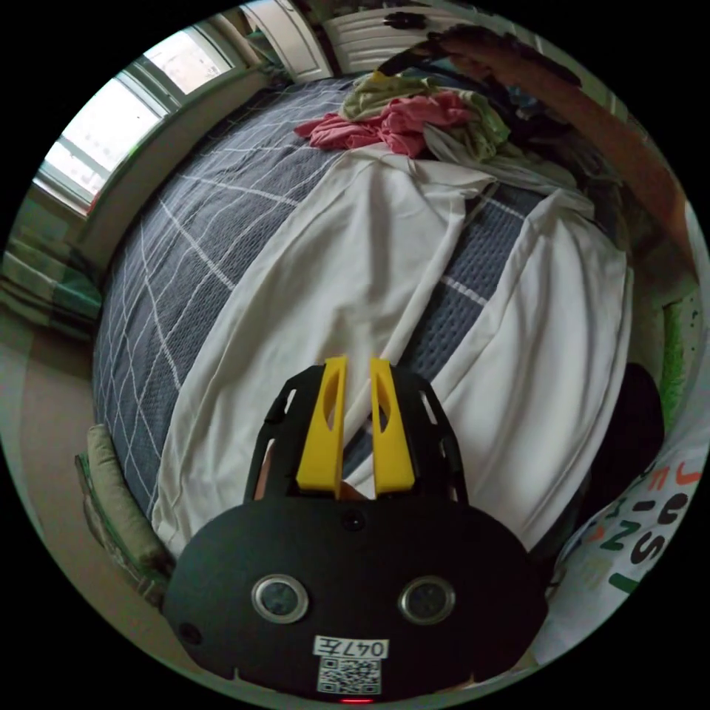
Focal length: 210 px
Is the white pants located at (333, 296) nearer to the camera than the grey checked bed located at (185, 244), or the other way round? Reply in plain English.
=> The nearer to the camera, of the grey checked bed located at (185, 244) and the white pants located at (333, 296), is the white pants.
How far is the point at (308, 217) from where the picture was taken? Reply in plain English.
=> The point at (308, 217) appears at a camera distance of 28.6 cm.
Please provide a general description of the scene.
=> The photograph shows a bedroom viewed through a fisheye lens, with a black and yellow gripper in the foreground. A white garment is spread out on a bed with a grey bedspread marked by pale lines, and a pile of crumpled fabric lies towards the far end. A window admits light from the left, and a person's arm is visible at the upper right.
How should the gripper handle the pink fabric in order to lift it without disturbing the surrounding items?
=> Pinch an exposed fold of the pink fabric and raise it slowly so that it separates from the adjoining garments.
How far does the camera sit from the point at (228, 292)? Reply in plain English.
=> As far as I can tell, the point at (228, 292) is 29.6 cm from the camera.
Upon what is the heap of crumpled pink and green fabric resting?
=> The heap is resting on the bed.
